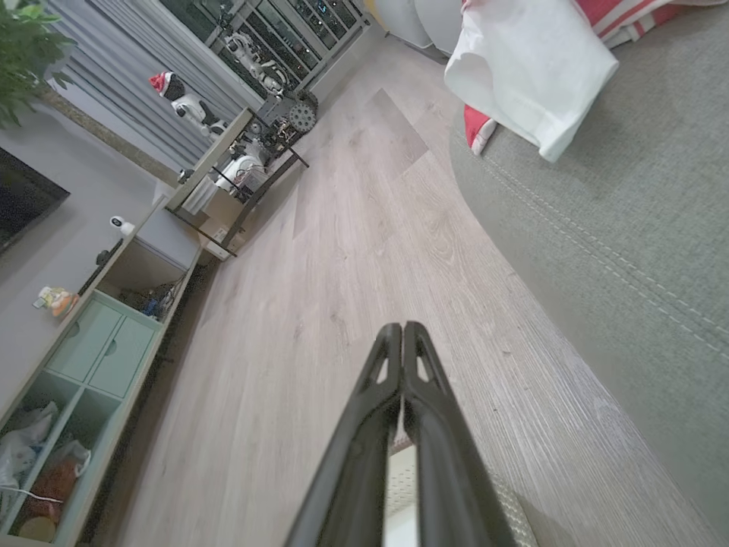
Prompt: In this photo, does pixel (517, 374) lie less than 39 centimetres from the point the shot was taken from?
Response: No.

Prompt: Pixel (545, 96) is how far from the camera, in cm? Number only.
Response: 23.5

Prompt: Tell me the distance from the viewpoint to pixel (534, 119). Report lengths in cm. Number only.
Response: 24.2

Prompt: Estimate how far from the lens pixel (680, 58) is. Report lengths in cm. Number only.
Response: 21.5

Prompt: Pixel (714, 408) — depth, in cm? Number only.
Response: 15.8

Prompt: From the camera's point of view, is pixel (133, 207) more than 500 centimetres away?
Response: No.

